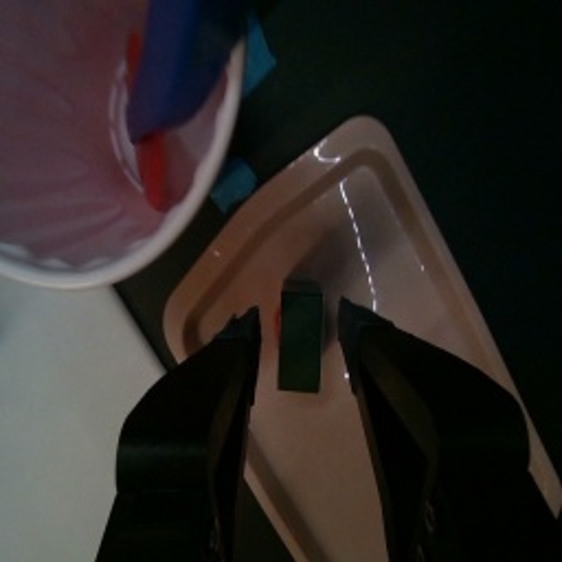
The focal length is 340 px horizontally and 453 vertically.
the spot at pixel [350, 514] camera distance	212 millimetres
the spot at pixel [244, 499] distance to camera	211 millimetres
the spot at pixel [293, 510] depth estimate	209 millimetres
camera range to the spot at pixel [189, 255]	195 millimetres
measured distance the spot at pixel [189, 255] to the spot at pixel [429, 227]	132 millimetres
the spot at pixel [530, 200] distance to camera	193 millimetres
